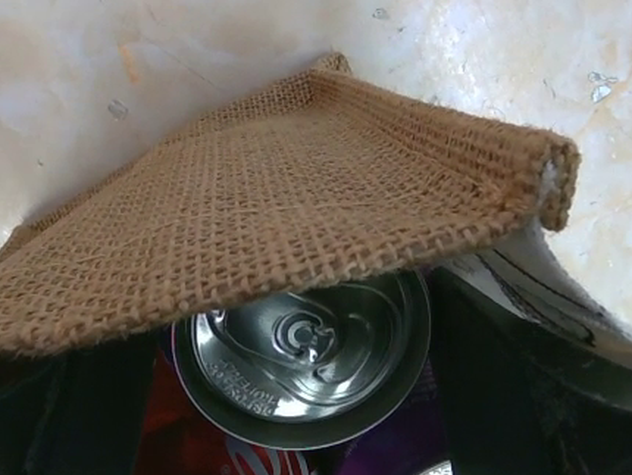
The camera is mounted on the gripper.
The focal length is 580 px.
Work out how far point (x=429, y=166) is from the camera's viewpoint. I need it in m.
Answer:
around 0.094 m
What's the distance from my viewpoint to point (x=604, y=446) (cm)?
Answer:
around 6.5 cm
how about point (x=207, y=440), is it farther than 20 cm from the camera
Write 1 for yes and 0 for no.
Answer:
0
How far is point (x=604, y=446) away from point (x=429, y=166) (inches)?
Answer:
around 1.8 in
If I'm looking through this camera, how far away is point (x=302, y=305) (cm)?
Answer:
around 11.6 cm
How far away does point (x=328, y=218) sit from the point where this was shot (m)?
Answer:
around 0.090 m
